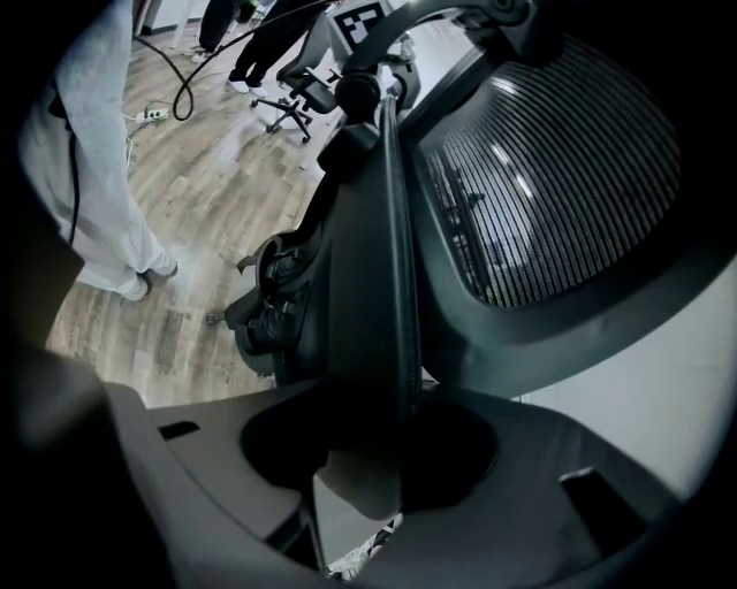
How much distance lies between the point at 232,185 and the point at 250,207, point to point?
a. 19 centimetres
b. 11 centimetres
a.
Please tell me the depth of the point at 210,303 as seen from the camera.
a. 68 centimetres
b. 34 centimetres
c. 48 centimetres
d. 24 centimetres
a.
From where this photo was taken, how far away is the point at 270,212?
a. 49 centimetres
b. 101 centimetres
b.
